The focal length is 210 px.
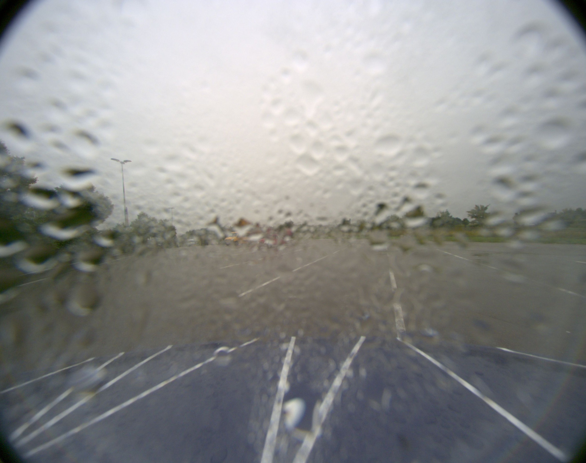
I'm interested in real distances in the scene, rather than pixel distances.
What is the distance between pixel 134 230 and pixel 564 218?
416 feet

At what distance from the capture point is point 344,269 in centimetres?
882

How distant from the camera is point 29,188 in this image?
31.2 ft

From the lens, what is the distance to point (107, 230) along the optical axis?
70.9ft

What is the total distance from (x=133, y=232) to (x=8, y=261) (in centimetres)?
1579

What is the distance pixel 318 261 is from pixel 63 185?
19.6 meters

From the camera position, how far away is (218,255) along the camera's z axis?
52.6 feet

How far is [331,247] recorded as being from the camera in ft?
68.4

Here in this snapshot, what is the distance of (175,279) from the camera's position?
25.8 ft

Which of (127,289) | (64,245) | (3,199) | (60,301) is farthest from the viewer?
(64,245)

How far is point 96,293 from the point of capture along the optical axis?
630 centimetres

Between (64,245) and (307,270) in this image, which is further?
(64,245)

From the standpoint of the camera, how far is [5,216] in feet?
29.7

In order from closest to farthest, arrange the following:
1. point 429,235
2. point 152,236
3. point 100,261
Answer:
point 100,261
point 429,235
point 152,236

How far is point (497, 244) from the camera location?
16769mm

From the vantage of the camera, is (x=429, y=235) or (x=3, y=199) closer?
(x=3, y=199)

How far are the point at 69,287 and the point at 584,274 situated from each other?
17458 millimetres

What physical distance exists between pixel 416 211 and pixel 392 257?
51.2 m

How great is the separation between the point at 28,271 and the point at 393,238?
33113 millimetres

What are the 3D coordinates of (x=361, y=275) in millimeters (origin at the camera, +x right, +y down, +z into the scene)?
(2499, 1552, 7650)

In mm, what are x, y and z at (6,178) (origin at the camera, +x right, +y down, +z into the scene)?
(-12220, -2367, 8741)

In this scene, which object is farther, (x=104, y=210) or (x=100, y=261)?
(x=104, y=210)

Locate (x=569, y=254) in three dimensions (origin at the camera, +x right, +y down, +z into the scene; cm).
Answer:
(1459, 109, 1089)
